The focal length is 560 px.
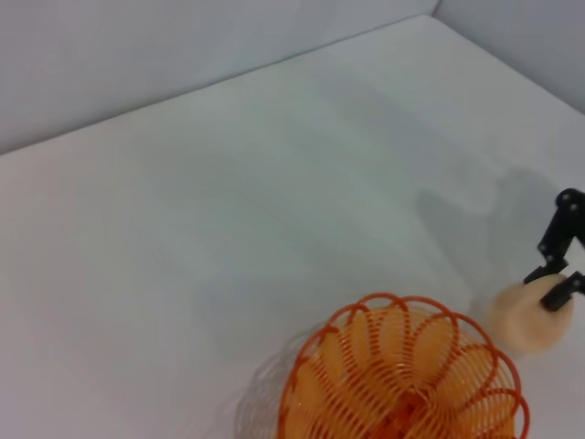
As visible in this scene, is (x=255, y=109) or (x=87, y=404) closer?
(x=87, y=404)

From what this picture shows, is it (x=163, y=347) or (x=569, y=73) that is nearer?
(x=163, y=347)

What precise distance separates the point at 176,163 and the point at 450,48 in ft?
1.688

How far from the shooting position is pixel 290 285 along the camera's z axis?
1.327ft

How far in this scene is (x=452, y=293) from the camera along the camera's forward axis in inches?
17.98

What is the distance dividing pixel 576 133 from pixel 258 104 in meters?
0.463

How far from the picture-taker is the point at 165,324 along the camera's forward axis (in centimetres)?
34.9

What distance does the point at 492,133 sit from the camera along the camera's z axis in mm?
668

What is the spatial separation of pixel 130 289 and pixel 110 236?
0.045 metres

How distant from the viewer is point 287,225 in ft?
1.460

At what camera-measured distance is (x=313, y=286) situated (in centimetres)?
41.1

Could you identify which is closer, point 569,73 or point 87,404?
point 87,404

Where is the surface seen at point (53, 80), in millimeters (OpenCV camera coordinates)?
(-165, -100, 398)

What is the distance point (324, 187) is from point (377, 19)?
0.330m

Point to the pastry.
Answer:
(526, 320)

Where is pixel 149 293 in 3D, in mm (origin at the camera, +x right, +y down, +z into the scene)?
(-89, 46, 361)

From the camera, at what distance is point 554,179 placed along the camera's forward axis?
642 mm

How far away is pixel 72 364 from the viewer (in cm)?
31.3
